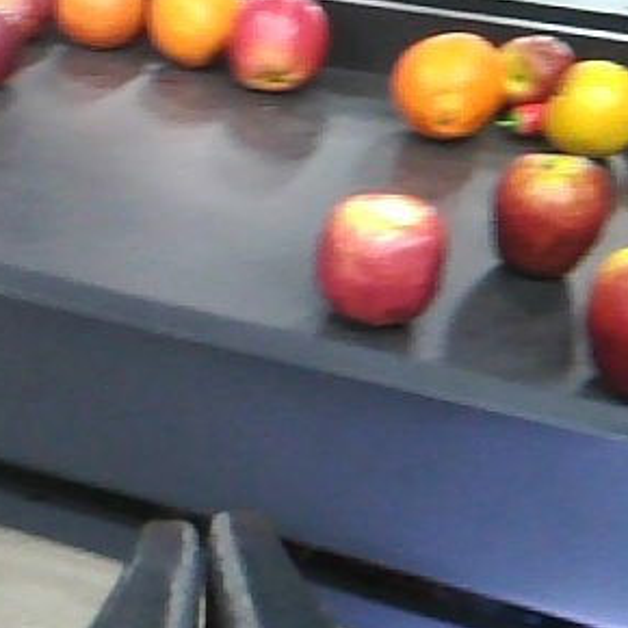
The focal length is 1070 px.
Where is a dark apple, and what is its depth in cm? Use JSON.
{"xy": [382, 254], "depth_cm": 62.4}
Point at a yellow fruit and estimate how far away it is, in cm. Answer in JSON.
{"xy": [598, 107], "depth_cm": 90.8}
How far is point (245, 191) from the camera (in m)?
0.844
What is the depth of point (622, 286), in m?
0.587
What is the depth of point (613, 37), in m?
1.064
